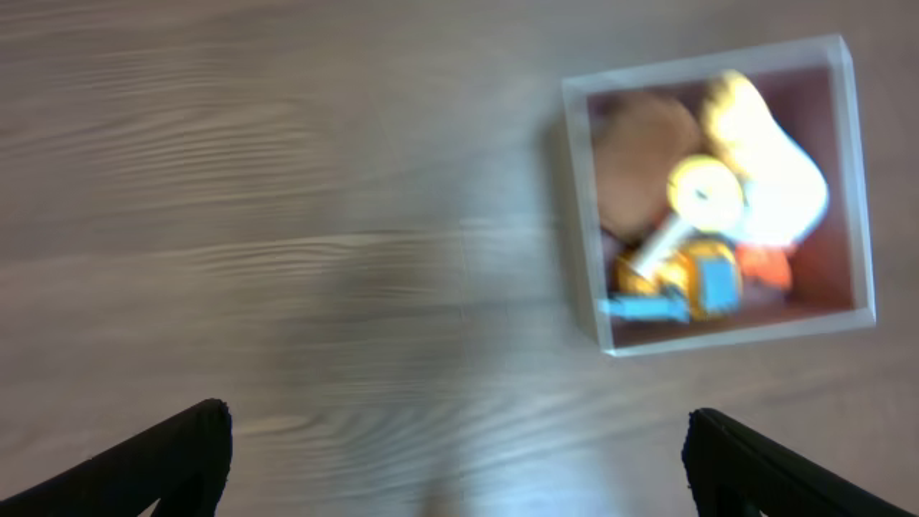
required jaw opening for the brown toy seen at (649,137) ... 0.06 meters
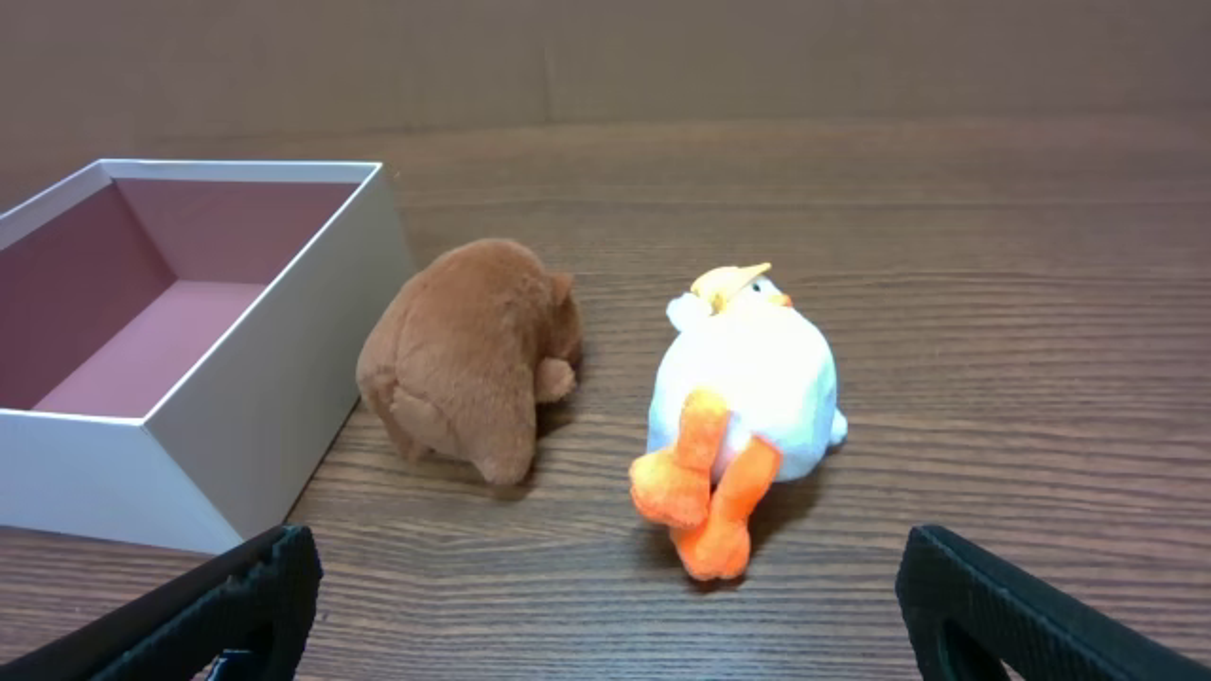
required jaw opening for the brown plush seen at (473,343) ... 0.09 meters
